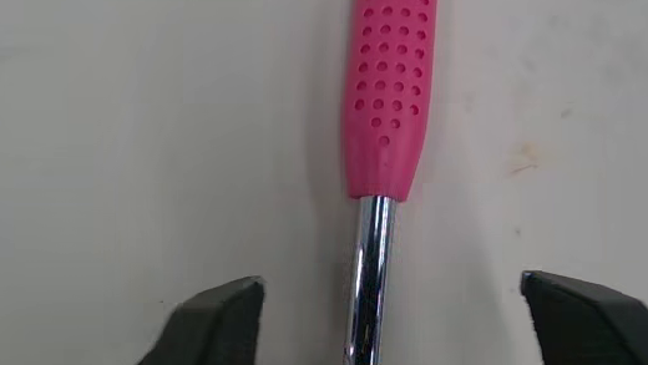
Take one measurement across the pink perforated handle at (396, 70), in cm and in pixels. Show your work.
Actual size ~ 2.1 cm
Opposite edges: (349, 66), (432, 74)
Size in pixels = sqrt((432 - 349)**2 + (74 - 66)**2) = 83 px
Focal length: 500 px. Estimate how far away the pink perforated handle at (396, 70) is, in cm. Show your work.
Depth = focal length * actual size / size in pixels = 500 * 2.1 / 83 = 12.7 cm
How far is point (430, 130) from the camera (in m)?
0.129
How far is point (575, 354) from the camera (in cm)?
8.1
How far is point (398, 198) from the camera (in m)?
0.120
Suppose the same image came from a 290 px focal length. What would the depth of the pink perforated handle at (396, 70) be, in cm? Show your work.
Depth = focal length * actual size / size in pixels = 290 * 2.1 / 83 = 7.3 cm
